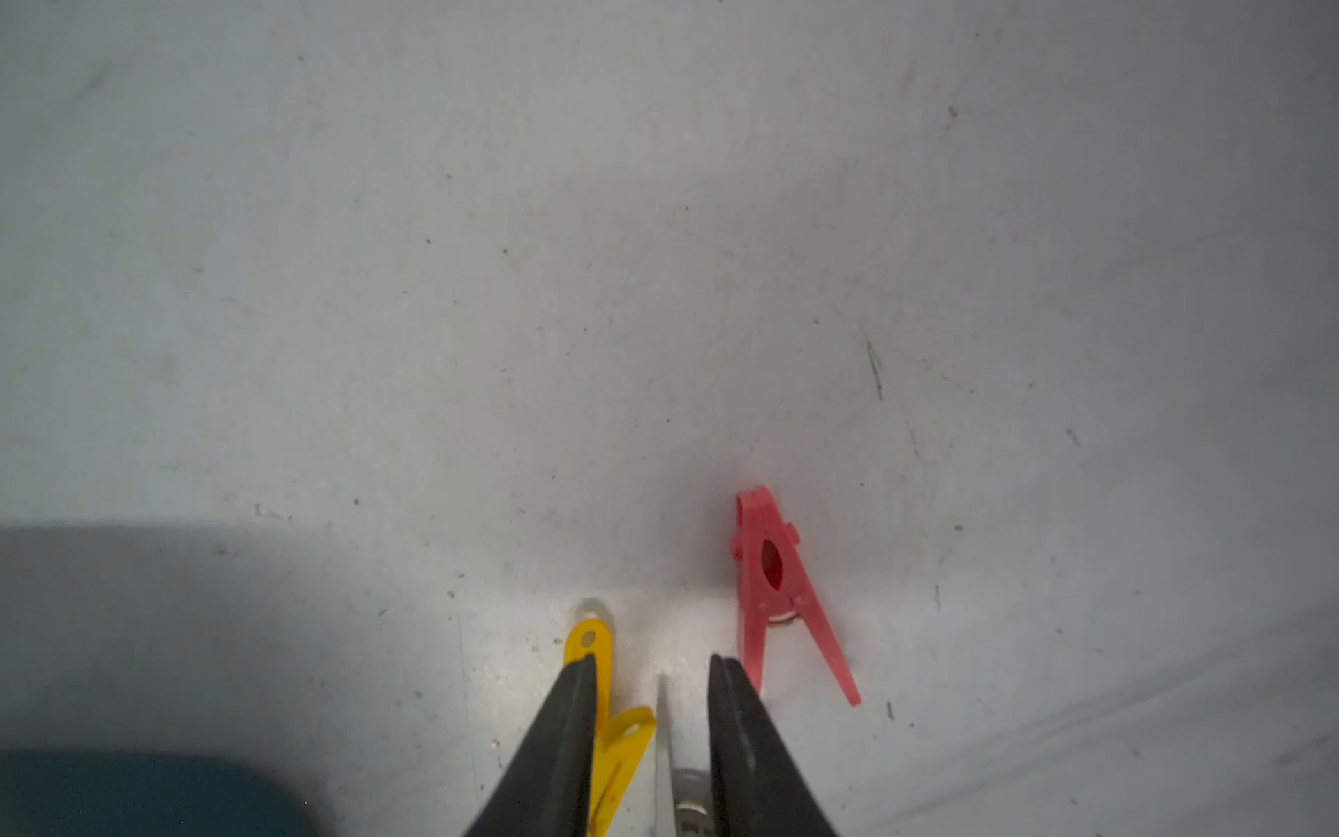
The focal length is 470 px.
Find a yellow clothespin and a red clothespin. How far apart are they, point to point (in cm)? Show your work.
Yellow clothespin: pixel (625, 734), depth ≈ 11.2 cm
Red clothespin: pixel (778, 597), depth ≈ 11.2 cm
Gap across the image ≈ 4.8 cm
Depth gap = 11.2 − 11.2 = 0.0 cm
Straight-line distance = √(gap across the image² + depth gap²) = √(4.8² + 0.0²) = 4.8 cm
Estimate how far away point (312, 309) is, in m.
0.121
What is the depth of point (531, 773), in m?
0.065
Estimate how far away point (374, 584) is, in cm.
12.6
